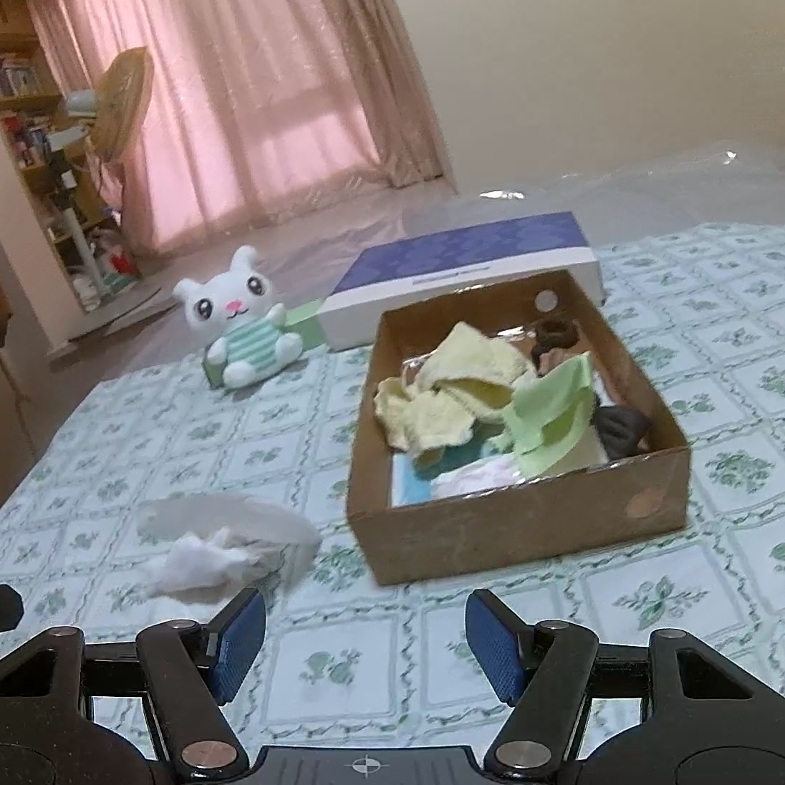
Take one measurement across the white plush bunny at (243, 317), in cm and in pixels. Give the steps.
Real span ≈ 10.7 cm
Endpoints: (203, 339), (275, 301)
Apparent span = √((275 − 203)² + (339 − 301)²) = 81 px
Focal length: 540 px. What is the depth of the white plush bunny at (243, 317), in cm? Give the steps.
Depth = focal length × real span ÷ apparent span = 540 × 10.7 ÷ 81 = 71.3 cm
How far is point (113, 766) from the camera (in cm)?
5.1
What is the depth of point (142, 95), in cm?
138.6
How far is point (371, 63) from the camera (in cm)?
160.4
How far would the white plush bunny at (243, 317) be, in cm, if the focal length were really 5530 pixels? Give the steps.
Depth = focal length × real span ÷ apparent span = 5530 × 10.7 ÷ 81 = 730.5 cm
